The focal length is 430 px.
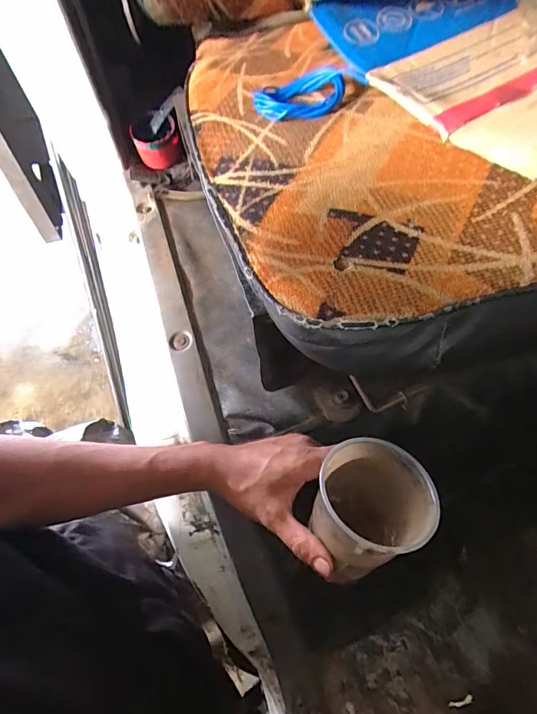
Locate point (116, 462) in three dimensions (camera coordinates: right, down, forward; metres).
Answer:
(-0.141, 0.098, 0.399)

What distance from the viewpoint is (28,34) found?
0.610 meters

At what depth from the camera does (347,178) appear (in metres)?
0.335

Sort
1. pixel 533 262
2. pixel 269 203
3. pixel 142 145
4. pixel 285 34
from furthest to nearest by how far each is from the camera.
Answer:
pixel 142 145, pixel 285 34, pixel 269 203, pixel 533 262

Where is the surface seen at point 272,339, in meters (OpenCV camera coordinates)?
(0.004, -0.015, 0.378)

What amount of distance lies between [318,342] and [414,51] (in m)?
0.351

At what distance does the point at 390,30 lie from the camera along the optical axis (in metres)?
0.443

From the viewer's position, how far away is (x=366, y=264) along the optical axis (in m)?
0.291

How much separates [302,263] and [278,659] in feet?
1.600

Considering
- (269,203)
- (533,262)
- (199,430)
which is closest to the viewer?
(533,262)

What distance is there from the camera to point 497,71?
0.378 meters

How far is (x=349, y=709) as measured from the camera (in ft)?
1.686

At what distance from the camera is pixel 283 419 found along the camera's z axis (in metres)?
0.457

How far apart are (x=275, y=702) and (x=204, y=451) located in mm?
392

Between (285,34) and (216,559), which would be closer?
(216,559)

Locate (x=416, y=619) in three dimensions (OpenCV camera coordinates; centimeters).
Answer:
(18.9, 33.6, 54.5)

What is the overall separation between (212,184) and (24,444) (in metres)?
0.289

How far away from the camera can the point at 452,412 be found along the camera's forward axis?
0.464 m

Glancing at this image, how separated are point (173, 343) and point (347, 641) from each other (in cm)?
43.1

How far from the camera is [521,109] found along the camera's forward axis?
0.335 m

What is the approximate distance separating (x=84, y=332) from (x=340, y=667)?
5.565 feet

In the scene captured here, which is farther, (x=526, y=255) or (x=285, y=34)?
(x=285, y=34)

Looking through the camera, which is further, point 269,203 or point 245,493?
point 245,493
